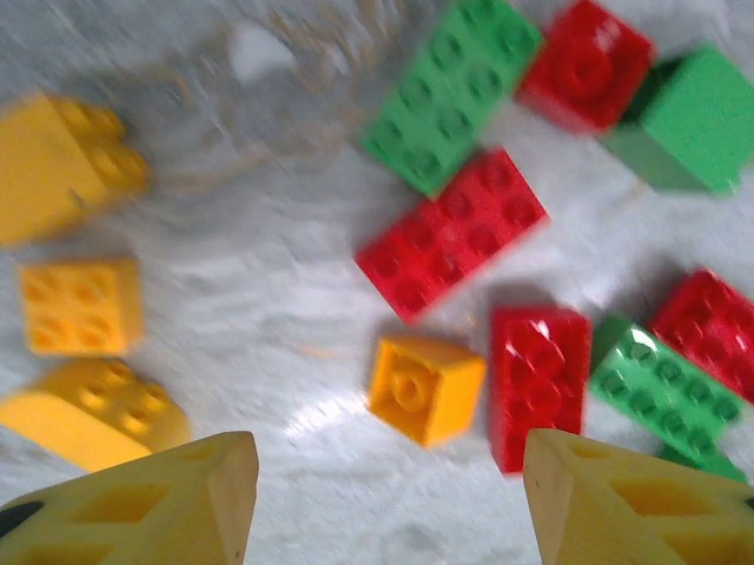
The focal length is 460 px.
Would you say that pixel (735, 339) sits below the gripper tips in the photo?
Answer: no
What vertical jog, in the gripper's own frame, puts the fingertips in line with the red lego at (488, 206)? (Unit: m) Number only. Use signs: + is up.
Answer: 0.027
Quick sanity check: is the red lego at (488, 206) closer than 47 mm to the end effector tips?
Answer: no
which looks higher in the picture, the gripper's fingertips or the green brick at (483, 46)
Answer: the green brick at (483, 46)
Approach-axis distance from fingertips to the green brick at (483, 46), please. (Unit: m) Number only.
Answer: 0.097
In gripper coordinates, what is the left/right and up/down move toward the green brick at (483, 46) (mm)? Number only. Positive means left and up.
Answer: -30, 77
